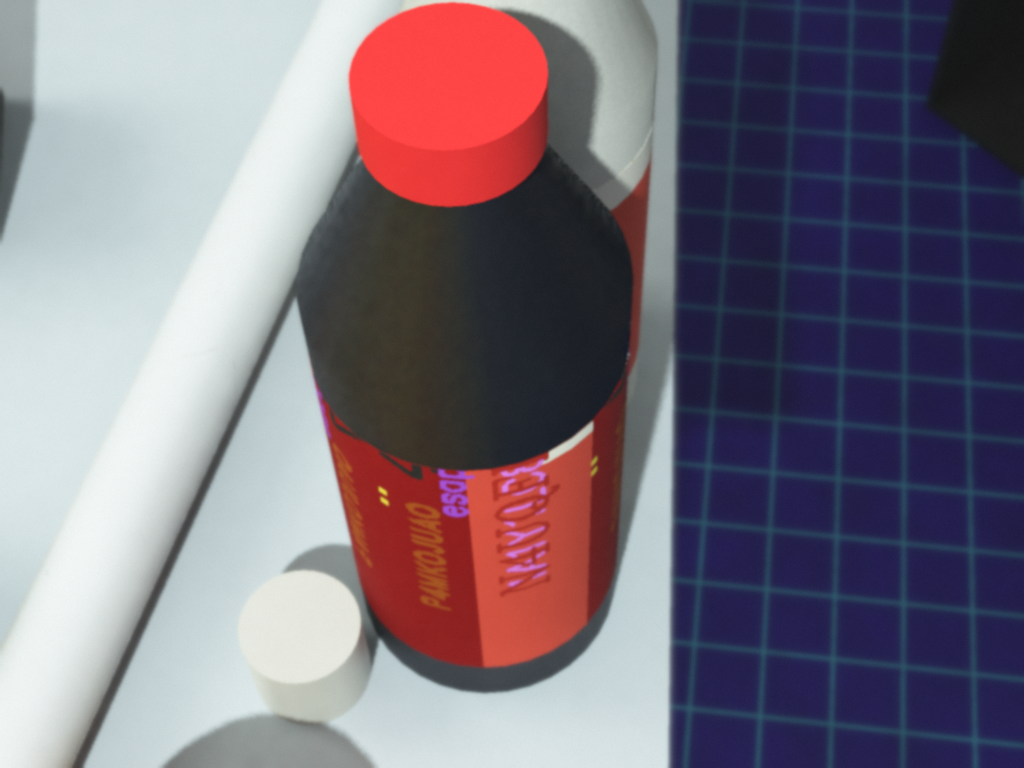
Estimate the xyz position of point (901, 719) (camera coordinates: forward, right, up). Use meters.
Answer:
(1.354, 0.312, -0.269)

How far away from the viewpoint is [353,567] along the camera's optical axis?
398mm

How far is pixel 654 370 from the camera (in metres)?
0.426

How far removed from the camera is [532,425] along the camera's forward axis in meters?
0.287

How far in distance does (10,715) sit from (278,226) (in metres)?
0.138

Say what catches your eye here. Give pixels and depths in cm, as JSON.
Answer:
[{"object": "bottle", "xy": [470, 356], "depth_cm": 27.5}]

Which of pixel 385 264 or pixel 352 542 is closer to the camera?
pixel 385 264

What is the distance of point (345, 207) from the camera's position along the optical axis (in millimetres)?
278

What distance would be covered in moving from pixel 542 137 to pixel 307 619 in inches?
5.79

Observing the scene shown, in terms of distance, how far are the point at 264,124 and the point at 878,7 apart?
144.6cm

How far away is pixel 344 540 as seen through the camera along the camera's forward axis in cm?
40.2

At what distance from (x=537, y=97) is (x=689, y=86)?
1.508m

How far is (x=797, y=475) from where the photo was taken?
4.845 feet

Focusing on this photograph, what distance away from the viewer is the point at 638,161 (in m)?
0.338

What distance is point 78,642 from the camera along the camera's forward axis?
0.364m

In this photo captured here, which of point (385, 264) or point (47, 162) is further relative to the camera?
point (47, 162)

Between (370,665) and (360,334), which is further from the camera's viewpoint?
(370,665)

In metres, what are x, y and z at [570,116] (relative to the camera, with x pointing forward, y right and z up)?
(0.313, 0.011, 0.050)
